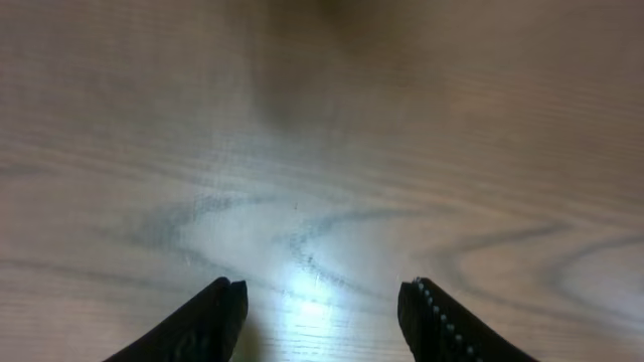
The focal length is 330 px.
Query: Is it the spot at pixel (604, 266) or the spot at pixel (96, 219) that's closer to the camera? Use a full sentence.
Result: Between the spot at pixel (604, 266) and the spot at pixel (96, 219), the one closer to the camera is the spot at pixel (96, 219).
